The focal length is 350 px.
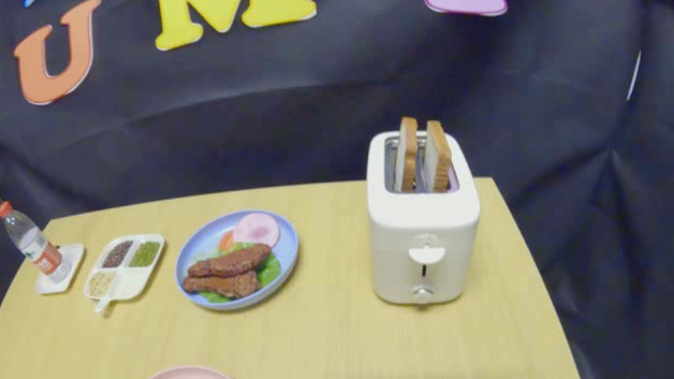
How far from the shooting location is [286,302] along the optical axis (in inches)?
17.73

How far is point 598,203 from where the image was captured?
0.688 metres

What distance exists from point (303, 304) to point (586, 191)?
73.5 cm

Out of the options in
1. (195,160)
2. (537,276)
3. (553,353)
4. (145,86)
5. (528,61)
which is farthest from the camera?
(195,160)

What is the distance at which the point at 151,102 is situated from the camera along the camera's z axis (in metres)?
0.670

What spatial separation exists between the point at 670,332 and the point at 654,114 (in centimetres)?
54.6

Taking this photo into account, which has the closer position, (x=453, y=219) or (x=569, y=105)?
(x=453, y=219)

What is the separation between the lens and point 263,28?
0.587 meters

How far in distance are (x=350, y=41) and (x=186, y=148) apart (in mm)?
438

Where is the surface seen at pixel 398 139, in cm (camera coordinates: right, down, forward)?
(8.4, -8.4, 48.3)

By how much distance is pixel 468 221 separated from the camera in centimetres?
32.7

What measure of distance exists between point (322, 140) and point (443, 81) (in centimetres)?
28.7

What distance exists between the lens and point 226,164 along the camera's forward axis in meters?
0.773

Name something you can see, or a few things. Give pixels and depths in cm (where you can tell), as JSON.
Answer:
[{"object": "small bottle", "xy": [28, 239]}, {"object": "white toaster", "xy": [423, 227], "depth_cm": 33.2}, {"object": "white divided dish", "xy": [125, 266], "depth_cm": 52.4}]

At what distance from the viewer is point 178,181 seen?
0.795 metres

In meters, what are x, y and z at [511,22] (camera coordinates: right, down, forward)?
(0.309, -0.409, 0.543)

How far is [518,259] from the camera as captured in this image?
0.462 metres

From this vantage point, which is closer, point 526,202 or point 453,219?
point 453,219
